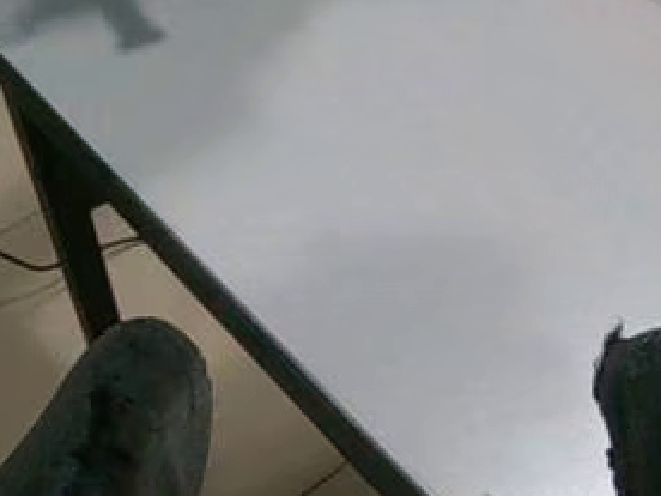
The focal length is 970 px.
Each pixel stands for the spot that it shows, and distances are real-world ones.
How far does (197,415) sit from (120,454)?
23mm

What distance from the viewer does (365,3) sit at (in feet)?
0.961

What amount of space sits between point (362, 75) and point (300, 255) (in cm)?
6.6

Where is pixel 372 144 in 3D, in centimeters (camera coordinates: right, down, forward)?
(1.1, -2.6, 25.3)

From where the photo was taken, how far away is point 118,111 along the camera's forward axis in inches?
10.59

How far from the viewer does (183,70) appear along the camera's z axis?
278 millimetres

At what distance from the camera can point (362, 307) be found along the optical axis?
21.9 centimetres

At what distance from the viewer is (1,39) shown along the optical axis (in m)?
0.296

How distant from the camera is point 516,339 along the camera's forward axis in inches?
8.26

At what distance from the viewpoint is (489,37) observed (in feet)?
0.910

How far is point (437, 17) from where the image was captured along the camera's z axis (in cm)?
28.5

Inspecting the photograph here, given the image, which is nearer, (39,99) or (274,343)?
(274,343)

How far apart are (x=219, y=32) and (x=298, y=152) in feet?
0.190

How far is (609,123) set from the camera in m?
0.251

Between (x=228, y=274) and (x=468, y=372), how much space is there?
0.062 m

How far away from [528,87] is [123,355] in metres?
0.197

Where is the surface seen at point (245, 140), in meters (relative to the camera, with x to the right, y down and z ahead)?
(-0.022, -0.028, 0.258)

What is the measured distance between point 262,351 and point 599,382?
0.127 meters

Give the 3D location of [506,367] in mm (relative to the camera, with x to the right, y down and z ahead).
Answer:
(38, 26, 205)
